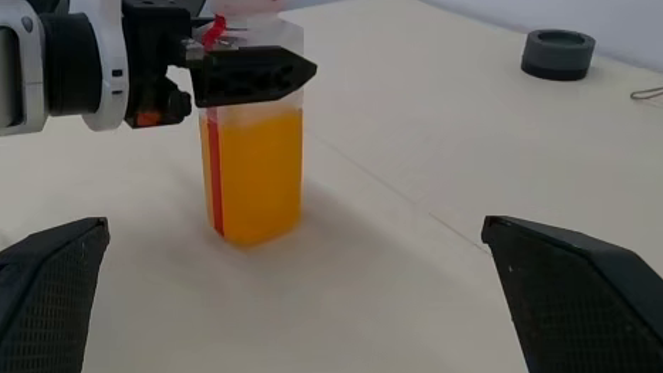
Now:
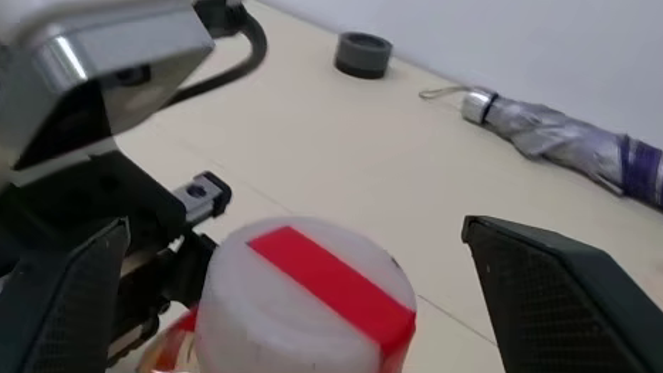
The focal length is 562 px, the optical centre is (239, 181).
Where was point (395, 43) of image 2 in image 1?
[599, 41]
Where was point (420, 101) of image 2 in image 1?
[632, 103]
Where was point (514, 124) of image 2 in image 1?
out of view
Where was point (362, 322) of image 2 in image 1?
moved
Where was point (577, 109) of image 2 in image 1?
out of view
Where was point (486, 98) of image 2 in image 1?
out of view
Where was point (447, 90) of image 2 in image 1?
out of view
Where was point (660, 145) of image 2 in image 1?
out of view
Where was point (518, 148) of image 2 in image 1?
out of view
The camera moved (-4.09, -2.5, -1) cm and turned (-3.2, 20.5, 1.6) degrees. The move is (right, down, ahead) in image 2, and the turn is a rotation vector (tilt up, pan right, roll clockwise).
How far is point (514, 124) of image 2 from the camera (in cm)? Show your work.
Match in image 1: out of view, so can't triangulate
Estimated depth ≈ 56.0 cm
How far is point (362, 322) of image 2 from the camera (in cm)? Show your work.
Match in image 1: it moved, so can't triangulate
Estimated depth ≈ 9.5 cm
